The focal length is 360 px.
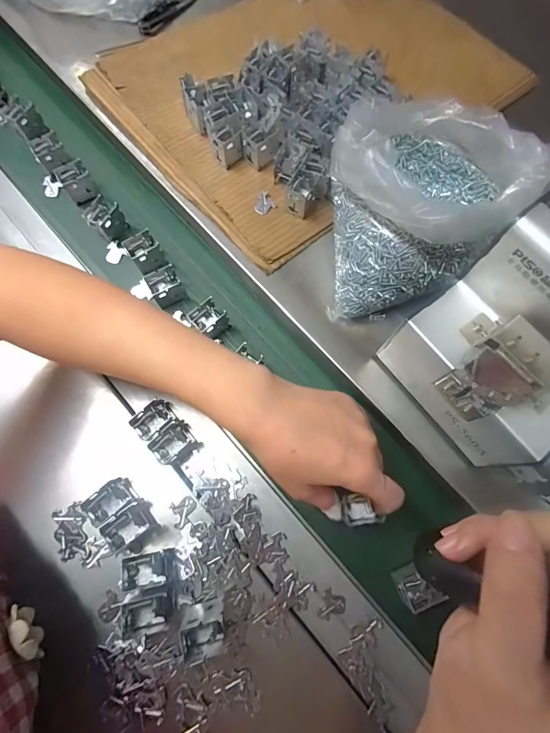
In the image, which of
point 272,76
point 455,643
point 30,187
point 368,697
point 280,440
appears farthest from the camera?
point 30,187

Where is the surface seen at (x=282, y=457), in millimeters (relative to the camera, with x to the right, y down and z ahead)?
(6, 59, 236)

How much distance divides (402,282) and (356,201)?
0.256 ft

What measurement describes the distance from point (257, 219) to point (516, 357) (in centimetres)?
25.7

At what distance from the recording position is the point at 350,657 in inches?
10.97

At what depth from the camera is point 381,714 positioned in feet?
0.88

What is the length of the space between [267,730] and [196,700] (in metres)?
0.24

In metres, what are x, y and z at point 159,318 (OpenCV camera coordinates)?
(-0.076, -0.032, 0.246)

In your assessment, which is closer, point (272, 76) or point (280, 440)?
point (280, 440)

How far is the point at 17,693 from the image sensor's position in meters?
0.21

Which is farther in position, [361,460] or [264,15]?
[264,15]

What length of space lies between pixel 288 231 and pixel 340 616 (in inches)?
13.22

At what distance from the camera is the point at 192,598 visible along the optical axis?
0.917 feet

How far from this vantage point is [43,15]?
1.419 feet

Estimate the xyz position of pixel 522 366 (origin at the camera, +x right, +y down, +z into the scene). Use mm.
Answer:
(152, 0, 213)

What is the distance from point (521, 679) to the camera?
0.12 m

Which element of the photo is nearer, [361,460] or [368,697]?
[361,460]

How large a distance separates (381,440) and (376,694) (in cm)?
19.0

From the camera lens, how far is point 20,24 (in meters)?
0.47

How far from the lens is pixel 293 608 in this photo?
11.29 inches

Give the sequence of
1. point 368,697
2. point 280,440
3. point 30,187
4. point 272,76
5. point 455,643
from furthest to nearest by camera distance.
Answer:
point 30,187
point 272,76
point 368,697
point 280,440
point 455,643

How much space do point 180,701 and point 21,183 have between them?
51.2 cm

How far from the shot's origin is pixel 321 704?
427 mm
